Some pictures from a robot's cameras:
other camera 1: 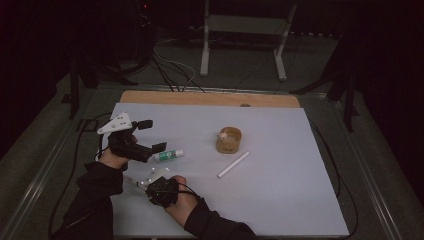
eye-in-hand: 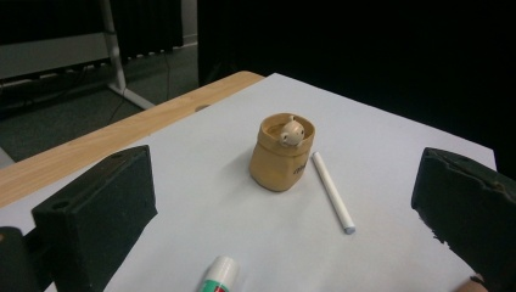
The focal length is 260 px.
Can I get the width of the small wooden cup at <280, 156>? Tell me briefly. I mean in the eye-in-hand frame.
Something like 6.9 centimeters.
